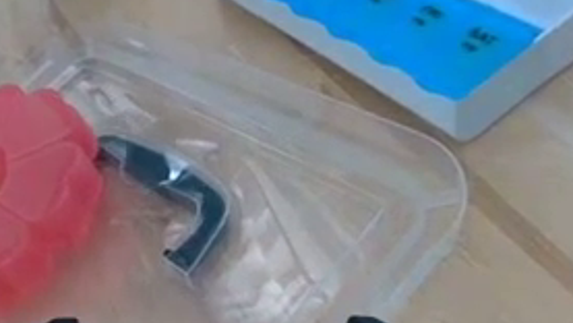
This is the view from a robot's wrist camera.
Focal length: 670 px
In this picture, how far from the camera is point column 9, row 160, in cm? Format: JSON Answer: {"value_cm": 29.8}
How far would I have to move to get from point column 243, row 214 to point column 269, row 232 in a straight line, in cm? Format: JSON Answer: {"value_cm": 1.7}
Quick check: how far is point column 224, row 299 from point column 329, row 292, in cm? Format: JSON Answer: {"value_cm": 4.2}
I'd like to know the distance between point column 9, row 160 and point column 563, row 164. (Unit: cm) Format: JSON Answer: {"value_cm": 23.2}
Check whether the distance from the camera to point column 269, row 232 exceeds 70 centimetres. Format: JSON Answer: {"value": false}
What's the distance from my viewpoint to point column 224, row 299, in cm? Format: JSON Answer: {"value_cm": 26.8}
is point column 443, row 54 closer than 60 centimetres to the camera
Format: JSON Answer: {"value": true}
